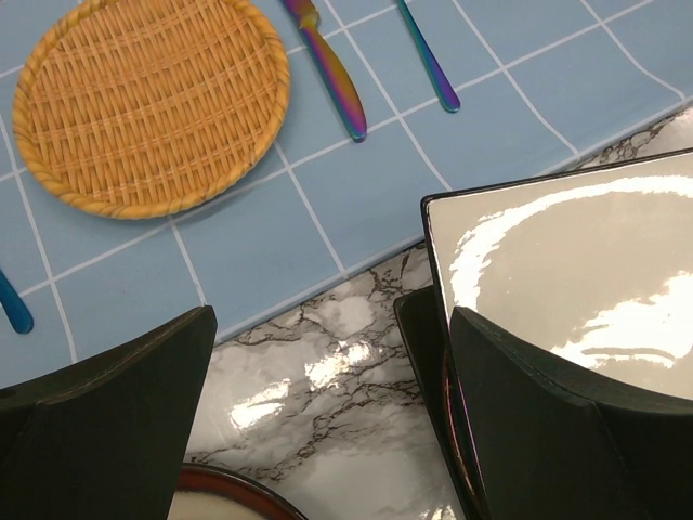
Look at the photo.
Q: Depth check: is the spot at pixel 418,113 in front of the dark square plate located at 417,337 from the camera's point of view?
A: no
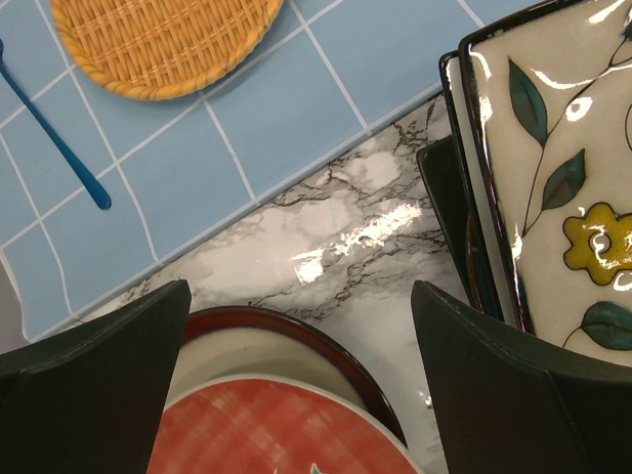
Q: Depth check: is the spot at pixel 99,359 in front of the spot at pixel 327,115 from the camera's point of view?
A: yes
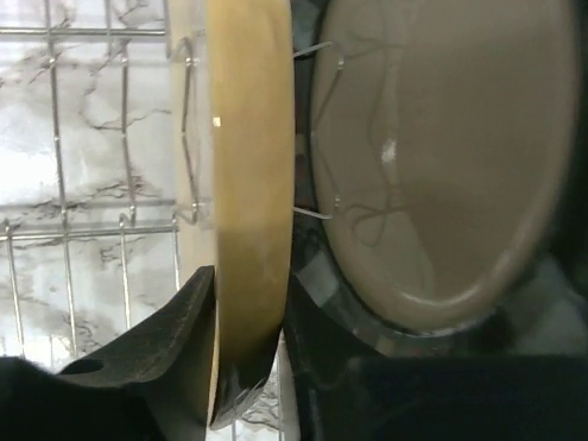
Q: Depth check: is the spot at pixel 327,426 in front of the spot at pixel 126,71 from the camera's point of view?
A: yes
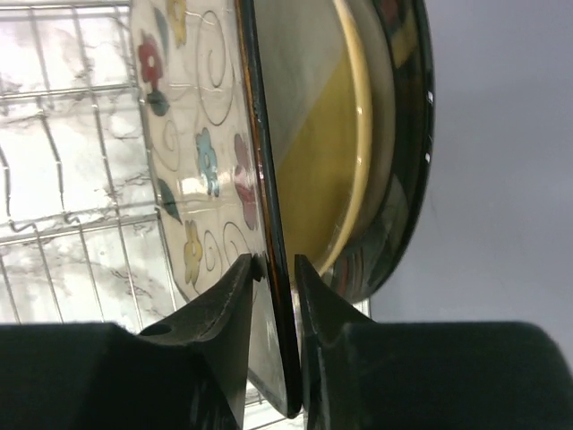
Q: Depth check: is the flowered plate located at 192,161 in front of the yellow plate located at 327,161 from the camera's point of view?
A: no
